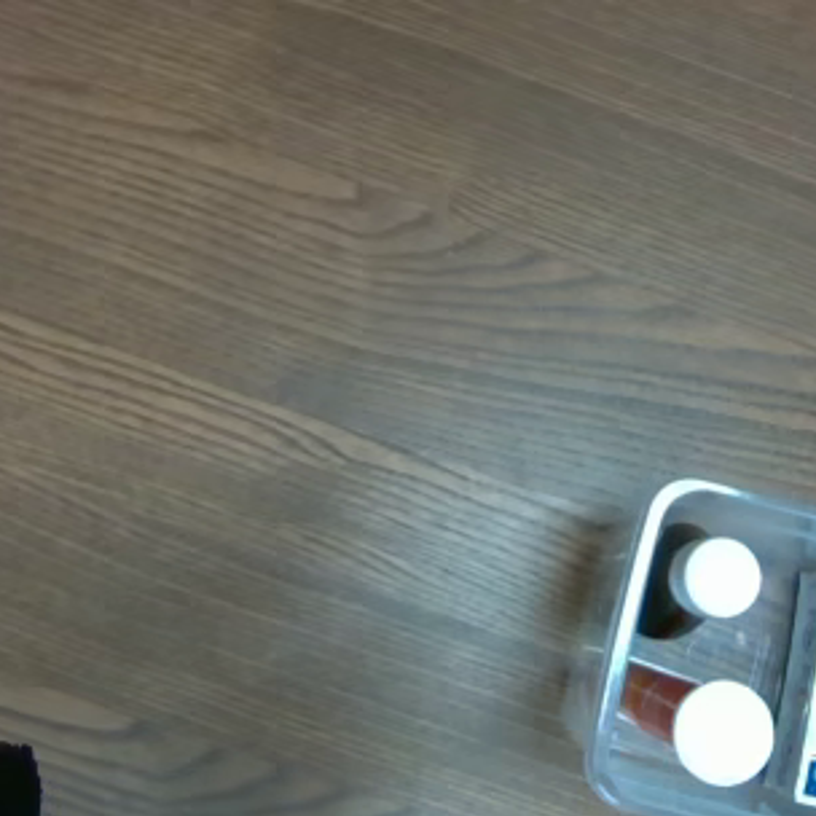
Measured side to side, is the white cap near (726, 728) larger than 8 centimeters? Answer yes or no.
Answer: No.
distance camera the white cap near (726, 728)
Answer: 290 millimeters or so.
